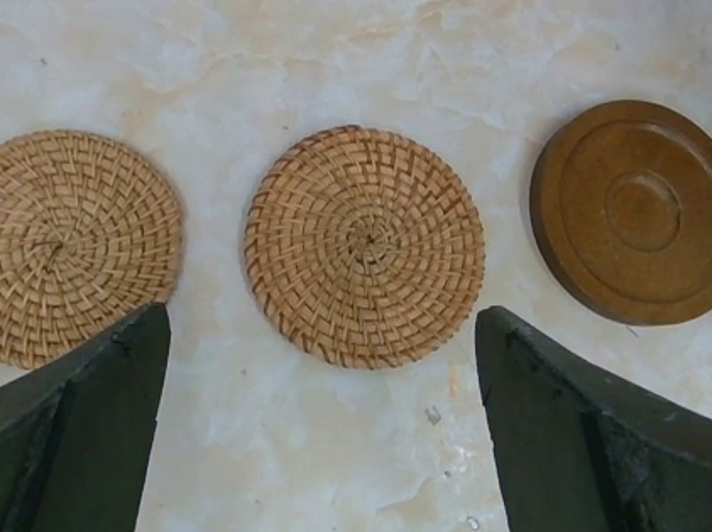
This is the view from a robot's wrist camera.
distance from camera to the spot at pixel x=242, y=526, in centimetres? 26.4 centimetres
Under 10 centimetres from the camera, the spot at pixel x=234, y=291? no
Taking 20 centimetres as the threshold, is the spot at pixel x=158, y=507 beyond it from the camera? yes
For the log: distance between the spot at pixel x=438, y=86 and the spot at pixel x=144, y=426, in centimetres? 23.5 centimetres
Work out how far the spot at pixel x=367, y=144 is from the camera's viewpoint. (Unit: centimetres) 29.7 centimetres
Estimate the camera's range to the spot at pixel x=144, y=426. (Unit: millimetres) 130 millimetres
